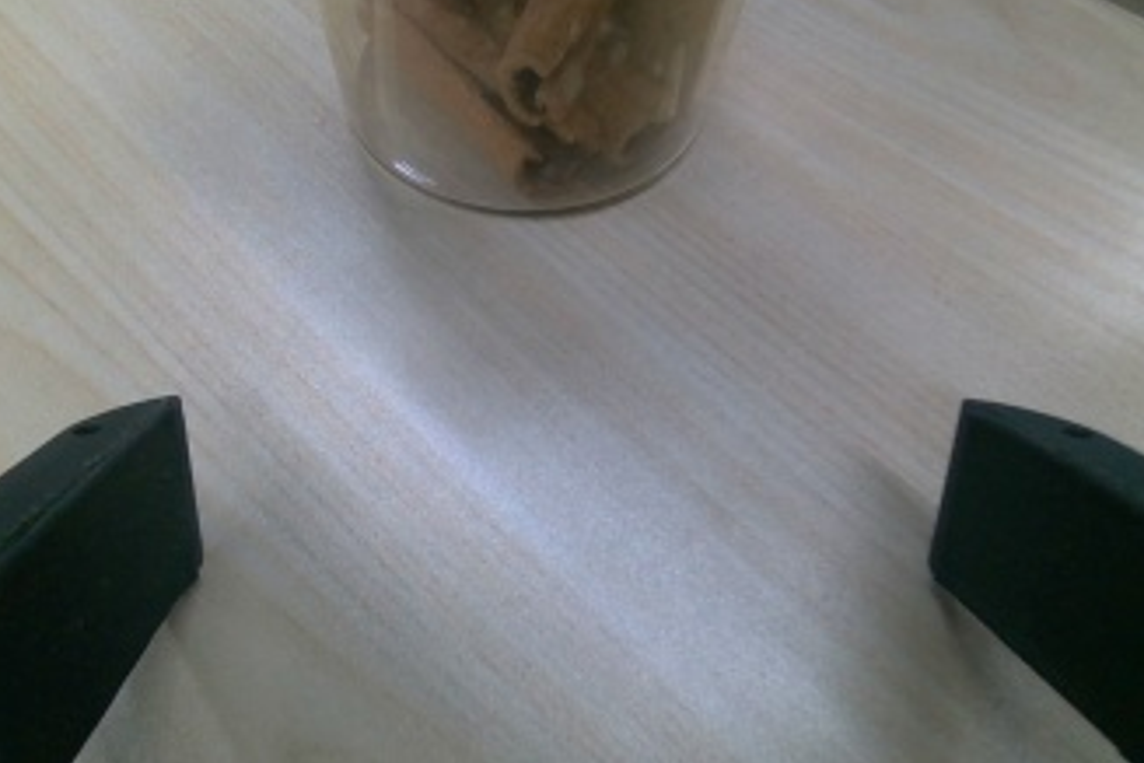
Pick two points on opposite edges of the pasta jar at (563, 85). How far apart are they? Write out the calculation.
Actual size ≈ 5.6 cm
Edges: (341, 85), (704, 85)
Size in pixels = 704 - 341 = 363 px
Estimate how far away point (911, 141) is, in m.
0.128
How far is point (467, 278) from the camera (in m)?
0.116
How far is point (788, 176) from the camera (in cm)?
12.5
